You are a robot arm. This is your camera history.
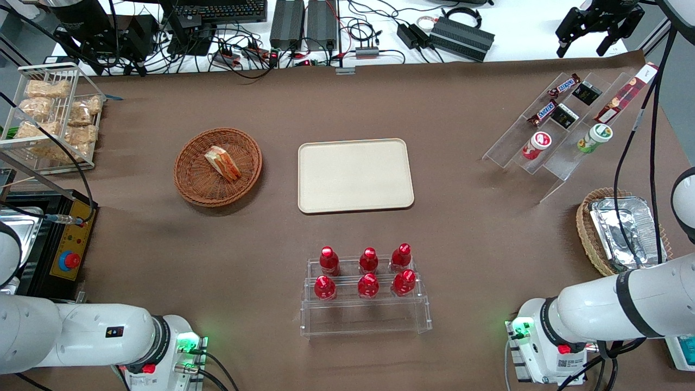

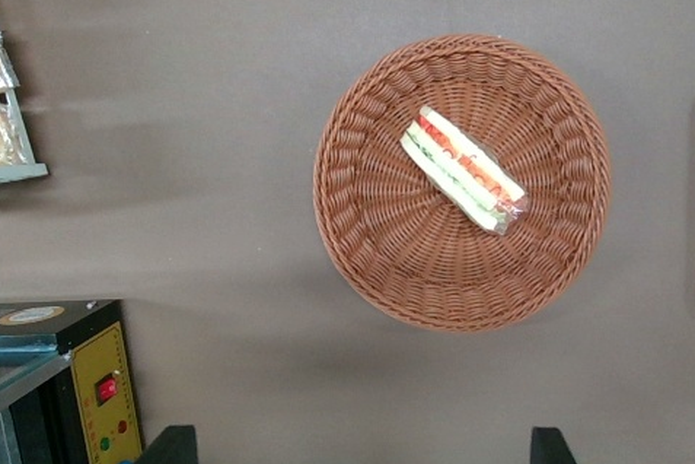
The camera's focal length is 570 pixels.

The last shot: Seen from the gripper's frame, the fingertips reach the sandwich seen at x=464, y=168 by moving 6.3 cm right, 7.0 cm up and 36.5 cm forward.
